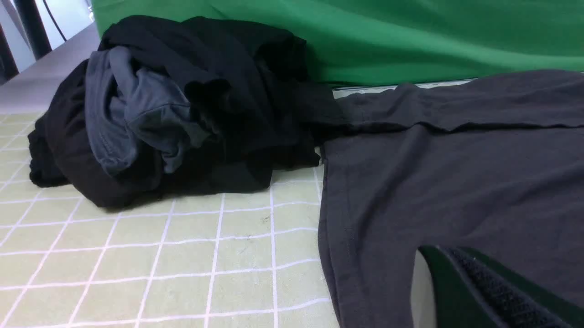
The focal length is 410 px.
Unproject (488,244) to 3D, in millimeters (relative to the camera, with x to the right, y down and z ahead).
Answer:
(155, 61, 330)

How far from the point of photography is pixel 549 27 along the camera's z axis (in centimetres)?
61.9

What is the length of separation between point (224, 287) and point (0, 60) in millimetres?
851

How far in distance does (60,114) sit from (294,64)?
0.27 m

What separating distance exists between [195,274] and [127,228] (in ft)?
0.31

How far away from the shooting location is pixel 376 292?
0.30m

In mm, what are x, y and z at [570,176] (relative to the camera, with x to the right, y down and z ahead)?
(269, 8, 401)

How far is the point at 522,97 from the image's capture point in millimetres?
560

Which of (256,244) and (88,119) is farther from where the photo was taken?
(88,119)

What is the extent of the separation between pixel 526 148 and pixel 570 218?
120mm

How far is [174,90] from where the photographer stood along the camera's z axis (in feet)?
1.17

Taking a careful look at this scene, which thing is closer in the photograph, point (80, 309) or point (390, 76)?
point (80, 309)

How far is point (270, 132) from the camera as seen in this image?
1.277 feet

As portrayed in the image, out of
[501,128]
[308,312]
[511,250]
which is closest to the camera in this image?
[308,312]

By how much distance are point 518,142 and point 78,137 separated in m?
0.46

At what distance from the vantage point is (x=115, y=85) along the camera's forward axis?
0.41 m

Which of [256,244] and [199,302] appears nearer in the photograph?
[199,302]

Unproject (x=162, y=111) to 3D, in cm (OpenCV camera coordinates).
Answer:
(-11.0, -4.8, 34.6)

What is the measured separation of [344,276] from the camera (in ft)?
1.02

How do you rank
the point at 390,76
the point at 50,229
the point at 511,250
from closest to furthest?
the point at 511,250
the point at 50,229
the point at 390,76

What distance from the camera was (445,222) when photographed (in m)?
0.35

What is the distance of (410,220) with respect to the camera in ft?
1.19

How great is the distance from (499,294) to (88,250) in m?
0.34
